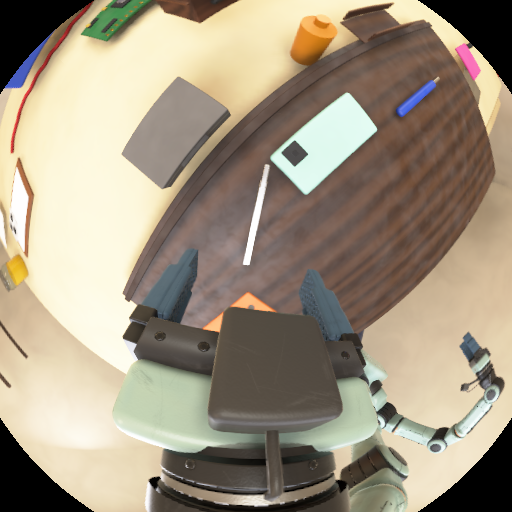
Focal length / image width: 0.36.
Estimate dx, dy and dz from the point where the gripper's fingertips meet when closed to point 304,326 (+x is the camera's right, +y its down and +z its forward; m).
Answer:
(0.019, 0.007, -0.106)

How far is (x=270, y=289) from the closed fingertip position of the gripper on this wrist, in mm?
183

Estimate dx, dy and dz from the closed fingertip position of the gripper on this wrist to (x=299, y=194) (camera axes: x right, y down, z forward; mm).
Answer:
(68, -105, 95)

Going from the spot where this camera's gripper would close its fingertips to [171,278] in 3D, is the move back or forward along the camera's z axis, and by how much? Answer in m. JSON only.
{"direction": "back", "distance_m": 0.053}

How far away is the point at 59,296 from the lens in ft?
1.46

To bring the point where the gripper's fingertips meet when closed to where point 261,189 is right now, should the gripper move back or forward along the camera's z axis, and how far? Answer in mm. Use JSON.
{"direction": "forward", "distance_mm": 87}

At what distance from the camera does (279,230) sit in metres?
0.28

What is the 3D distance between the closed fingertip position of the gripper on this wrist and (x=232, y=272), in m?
0.16

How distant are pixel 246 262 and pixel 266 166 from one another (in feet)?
0.50

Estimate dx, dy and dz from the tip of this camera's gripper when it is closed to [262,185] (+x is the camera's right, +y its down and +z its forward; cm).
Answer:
(1.3, -11.3, 8.4)

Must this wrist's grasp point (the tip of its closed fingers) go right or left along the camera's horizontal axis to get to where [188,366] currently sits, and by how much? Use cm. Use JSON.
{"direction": "left", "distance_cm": 1.9}

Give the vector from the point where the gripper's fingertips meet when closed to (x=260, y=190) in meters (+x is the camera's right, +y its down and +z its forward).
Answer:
(0.010, -0.107, 0.088)

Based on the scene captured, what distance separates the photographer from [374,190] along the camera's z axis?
243 millimetres

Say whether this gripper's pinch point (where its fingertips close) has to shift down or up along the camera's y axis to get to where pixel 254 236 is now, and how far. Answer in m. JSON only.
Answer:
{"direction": "up", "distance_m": 0.045}

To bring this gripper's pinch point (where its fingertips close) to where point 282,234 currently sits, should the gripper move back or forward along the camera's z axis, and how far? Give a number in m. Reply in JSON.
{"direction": "forward", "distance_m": 0.124}

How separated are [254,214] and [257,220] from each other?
0.40 inches

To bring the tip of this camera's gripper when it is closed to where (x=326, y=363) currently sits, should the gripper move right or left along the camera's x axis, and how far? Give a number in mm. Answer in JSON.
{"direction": "right", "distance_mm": 23}

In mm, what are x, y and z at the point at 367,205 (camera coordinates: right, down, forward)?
(185, -84, 256)

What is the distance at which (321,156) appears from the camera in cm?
21.6
